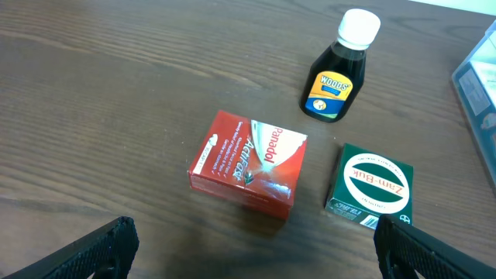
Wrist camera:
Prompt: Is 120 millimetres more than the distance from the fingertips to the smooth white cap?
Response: no

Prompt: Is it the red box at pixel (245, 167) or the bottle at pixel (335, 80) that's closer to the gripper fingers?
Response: the red box

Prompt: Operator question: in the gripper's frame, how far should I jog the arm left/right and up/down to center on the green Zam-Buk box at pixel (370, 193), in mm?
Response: 100 millimetres to the right / 58 millimetres down

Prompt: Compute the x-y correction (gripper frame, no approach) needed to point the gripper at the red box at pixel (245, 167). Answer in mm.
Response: 3 millimetres to the left / 38 millimetres down

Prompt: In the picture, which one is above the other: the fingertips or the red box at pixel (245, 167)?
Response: the red box at pixel (245, 167)

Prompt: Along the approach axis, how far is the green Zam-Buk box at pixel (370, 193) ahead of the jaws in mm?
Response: 96 millimetres

